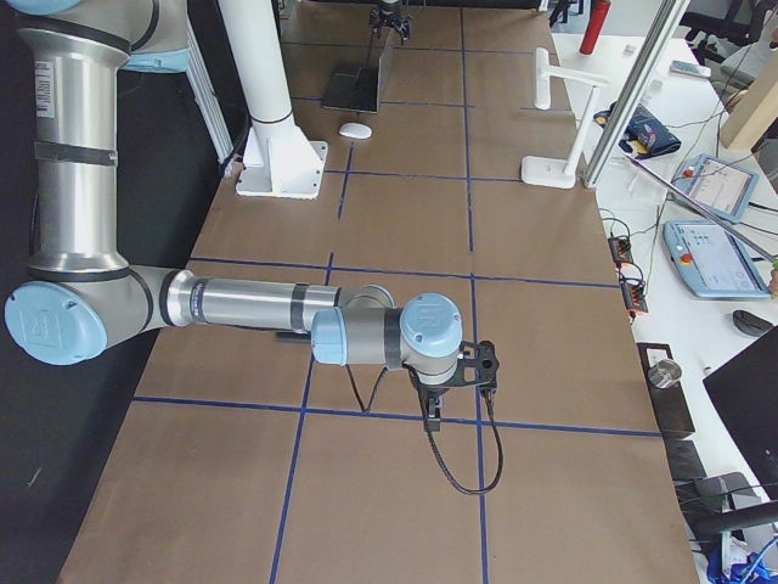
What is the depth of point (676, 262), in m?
1.376
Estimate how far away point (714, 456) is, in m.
1.064
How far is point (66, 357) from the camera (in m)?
0.581
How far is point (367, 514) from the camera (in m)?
0.902
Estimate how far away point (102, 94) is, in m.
0.562
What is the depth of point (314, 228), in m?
1.350
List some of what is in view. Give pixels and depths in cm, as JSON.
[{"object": "grey laptop", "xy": [355, 89], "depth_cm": 174.7}, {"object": "white computer mouse", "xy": [354, 130], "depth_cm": 157.7}, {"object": "white pedestal column", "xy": [280, 159], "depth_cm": 137.8}, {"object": "white desk lamp", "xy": [539, 170], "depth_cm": 145.6}, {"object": "red bottle", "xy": [596, 18], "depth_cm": 200.5}, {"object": "aluminium frame post", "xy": [665, 21], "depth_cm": 102.2}]
